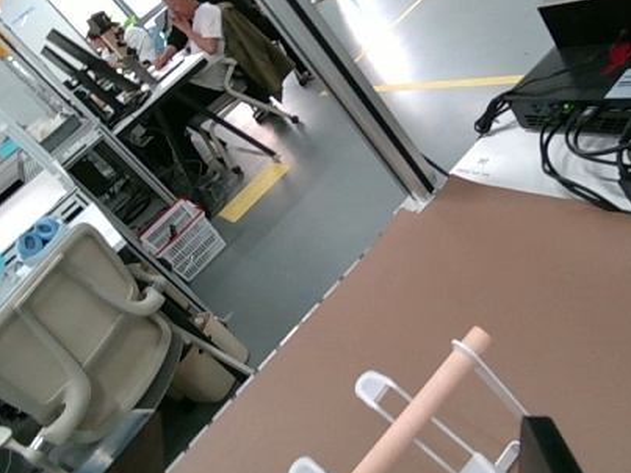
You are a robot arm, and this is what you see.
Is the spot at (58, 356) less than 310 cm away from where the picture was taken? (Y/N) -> Y
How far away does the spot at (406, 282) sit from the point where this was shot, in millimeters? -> approximately 691 mm
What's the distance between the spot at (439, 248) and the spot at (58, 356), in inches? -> approximately 42.7 in
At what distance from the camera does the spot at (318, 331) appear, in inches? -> approximately 28.9 in
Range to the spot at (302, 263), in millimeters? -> approximately 2554 mm
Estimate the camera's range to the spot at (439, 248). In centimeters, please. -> approximately 69.7 cm
